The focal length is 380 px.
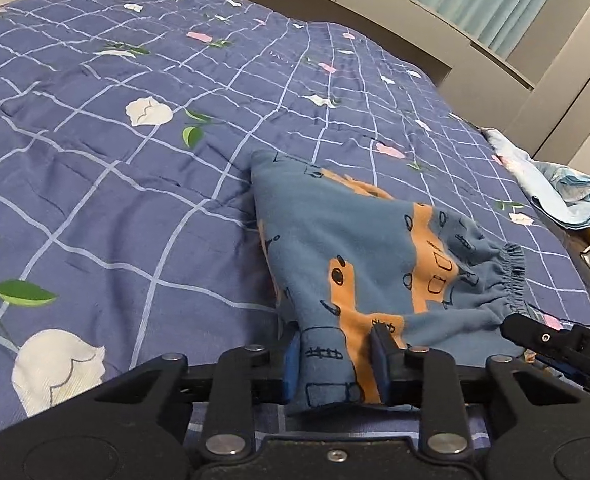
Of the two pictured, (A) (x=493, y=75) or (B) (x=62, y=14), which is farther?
(A) (x=493, y=75)

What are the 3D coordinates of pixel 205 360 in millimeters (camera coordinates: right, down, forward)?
(-41, 53, 161)

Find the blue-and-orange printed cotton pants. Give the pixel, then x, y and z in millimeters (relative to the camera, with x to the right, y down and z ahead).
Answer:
[357,249], at (34, 5, 203)

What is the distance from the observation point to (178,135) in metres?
0.292

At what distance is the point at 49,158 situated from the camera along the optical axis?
0.696 feet

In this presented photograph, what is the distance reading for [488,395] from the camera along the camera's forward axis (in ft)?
0.266

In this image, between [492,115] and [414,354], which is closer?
[414,354]

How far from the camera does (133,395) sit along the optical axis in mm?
82

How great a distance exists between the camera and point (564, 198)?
1041 mm

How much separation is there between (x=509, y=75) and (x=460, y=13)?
558 mm

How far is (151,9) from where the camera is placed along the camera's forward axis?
0.573 m

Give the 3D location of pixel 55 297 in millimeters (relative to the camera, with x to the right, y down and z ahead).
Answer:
(-113, 26, 151)

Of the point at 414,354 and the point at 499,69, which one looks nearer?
the point at 414,354

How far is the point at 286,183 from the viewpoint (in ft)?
0.748

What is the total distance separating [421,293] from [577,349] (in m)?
0.098

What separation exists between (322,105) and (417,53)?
5.186ft

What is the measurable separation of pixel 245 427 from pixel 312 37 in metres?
1.124

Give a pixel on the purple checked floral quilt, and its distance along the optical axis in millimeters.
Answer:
(78, 137), 237 millimeters

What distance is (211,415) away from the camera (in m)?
0.070
